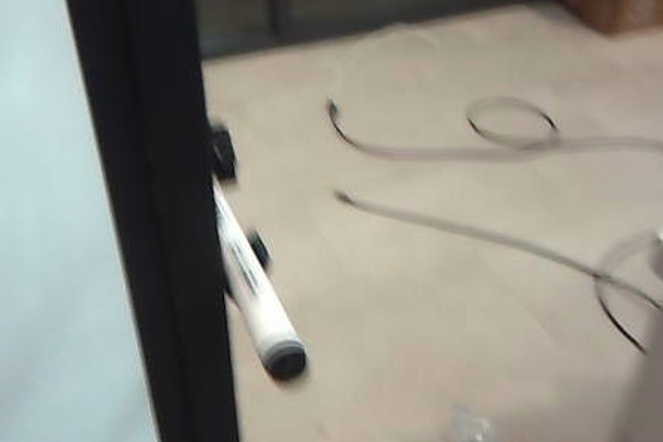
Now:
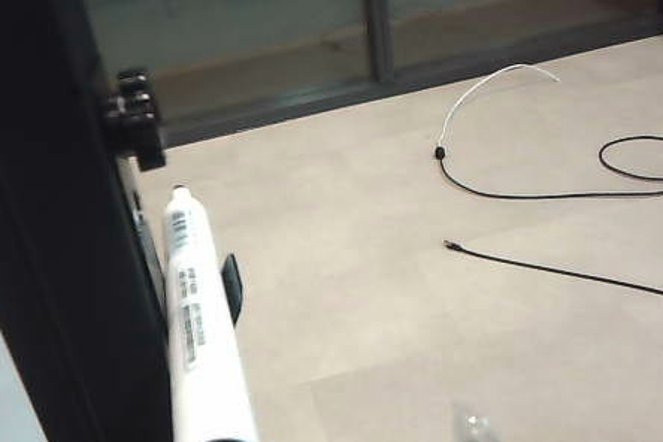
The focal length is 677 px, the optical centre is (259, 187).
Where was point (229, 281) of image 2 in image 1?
[257, 250]
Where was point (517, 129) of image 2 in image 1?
[400, 89]
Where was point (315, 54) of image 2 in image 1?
[217, 5]
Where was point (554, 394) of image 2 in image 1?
[422, 326]
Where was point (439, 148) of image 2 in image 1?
[331, 104]
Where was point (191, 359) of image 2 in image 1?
[254, 293]
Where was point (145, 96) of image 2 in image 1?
[229, 140]
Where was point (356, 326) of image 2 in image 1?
hidden
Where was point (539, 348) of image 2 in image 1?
[412, 287]
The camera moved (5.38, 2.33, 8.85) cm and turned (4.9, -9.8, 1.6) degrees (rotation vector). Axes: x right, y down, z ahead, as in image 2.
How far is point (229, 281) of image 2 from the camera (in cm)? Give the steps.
Match in image 1: (257, 250)
Lens distortion: small
With the camera's turn undone = (257, 250) rotated by (-4.9, 9.8, -1.6) degrees = (377, 309)
Shift in x = 377 - 229 = 148 px
Pixels from centre = 377 - 259 = 118 px
Depth = (focal length × move right - pixels from centre × move ahead) / shift = (677 × 5.38 - 118 × 8.85) / 148 = (3642.26 - 1044.3) / 148 = 2597.96 / 148 = 17.6 cm
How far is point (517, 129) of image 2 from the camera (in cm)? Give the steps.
Match in image 1: (400, 89)
Lens distortion: small
With the camera's turn undone = (400, 89) rotated by (-4.9, 9.8, -1.6) degrees = (522, 138)
Shift in y = 138 - 129 = 9 px, too small to triangulate
Depth by eye ≈ 203.9 cm
